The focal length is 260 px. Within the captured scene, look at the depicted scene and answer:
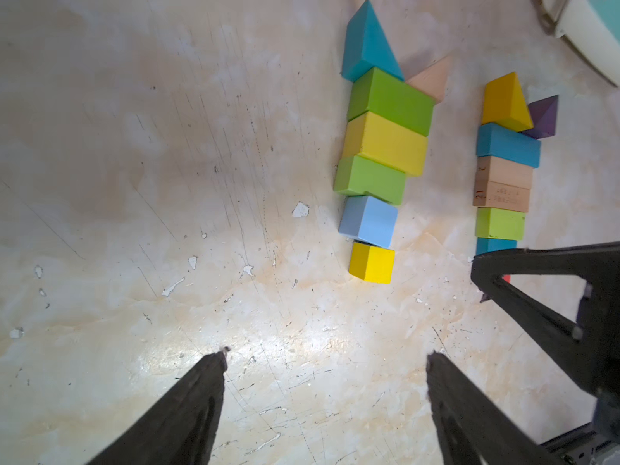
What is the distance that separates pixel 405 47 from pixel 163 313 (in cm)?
27.0

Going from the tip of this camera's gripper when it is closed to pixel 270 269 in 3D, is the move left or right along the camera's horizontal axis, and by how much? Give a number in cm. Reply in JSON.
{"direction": "left", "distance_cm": 3.2}

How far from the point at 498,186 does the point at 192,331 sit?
30.2cm

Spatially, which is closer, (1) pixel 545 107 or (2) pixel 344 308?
(2) pixel 344 308

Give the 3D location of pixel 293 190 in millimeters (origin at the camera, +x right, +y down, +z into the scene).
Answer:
(-11, -29, 192)

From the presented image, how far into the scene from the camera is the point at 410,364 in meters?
0.252

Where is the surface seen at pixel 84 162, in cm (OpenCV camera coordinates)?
(-12.3, -3.6, 14.6)

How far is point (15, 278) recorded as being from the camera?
0.462 feet

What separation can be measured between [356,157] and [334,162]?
2.4 cm

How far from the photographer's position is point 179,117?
160 mm

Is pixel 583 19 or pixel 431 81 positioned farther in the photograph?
pixel 583 19

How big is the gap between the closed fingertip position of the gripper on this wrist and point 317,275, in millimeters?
110

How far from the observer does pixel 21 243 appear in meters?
0.140

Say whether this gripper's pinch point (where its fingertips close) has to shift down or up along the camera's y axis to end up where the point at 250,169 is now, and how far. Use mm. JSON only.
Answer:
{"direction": "up", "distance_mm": 88}

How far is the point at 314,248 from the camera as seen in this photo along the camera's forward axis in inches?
7.98

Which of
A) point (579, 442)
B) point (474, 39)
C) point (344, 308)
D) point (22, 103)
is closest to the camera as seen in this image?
point (22, 103)

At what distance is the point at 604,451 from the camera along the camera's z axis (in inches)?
16.17

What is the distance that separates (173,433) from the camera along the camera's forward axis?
7.4 centimetres

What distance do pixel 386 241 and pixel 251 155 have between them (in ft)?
0.372

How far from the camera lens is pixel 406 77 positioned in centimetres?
22.1

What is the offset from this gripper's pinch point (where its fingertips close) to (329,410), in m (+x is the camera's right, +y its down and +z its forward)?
(0.013, 0.091, 0.124)

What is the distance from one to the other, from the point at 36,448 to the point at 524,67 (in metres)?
0.506

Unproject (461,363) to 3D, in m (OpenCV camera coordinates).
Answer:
(0.164, 0.132, 0.279)

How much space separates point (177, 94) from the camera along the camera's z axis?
159 millimetres

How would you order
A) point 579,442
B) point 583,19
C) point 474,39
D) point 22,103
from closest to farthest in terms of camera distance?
point 22,103, point 474,39, point 583,19, point 579,442

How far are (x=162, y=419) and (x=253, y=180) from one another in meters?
0.136
